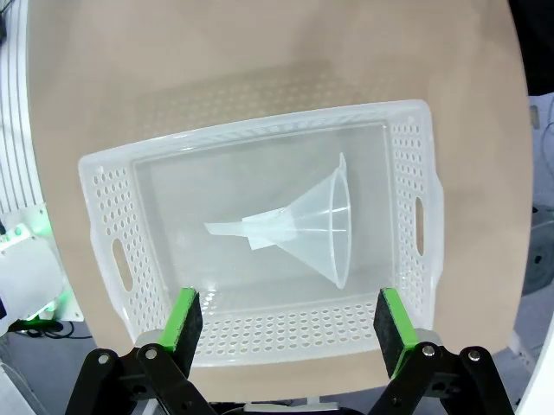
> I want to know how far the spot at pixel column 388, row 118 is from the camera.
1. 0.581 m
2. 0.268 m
2. 0.268 m
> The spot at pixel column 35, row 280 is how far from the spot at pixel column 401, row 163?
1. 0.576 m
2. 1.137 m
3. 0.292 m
1. 0.576 m
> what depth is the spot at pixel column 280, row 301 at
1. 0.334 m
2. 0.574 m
1. 0.334 m
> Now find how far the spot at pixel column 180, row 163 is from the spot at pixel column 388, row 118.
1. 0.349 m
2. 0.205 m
2. 0.205 m
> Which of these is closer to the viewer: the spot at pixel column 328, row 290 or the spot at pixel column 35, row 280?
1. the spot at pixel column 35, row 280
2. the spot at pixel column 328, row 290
2. the spot at pixel column 328, row 290
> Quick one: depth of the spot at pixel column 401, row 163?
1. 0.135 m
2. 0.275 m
2. 0.275 m
